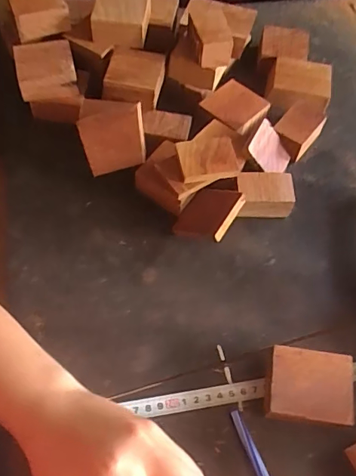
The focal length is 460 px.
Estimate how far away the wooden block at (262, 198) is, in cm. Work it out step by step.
Edges: (237, 190), (294, 190)
Real span ≈ 5.7 cm
Apparent span = 294 - 237 = 57 px
Distance = focal length × real span / apparent span = 460 × 5.7 / 57 = 46.0 cm
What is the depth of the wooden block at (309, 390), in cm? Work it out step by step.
Edges: (265, 388), (354, 388)
Real span ≈ 7.1 cm
Apparent span = 354 - 265 = 89 px
Distance = focal length × real span / apparent span = 460 × 7.1 / 89 = 36.7 cm
